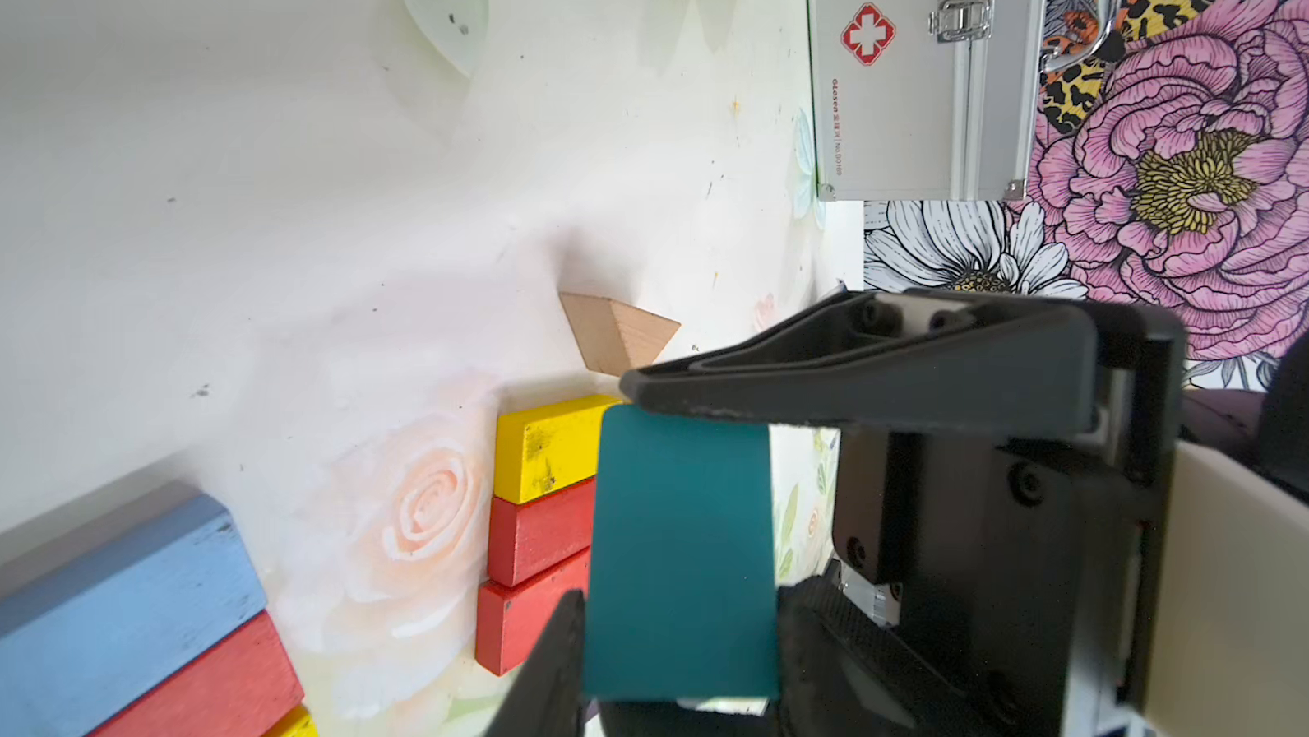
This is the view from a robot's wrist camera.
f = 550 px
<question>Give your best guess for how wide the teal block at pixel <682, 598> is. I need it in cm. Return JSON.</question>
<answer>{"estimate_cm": 3}</answer>
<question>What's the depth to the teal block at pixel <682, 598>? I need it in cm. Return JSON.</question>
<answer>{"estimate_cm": 9}</answer>
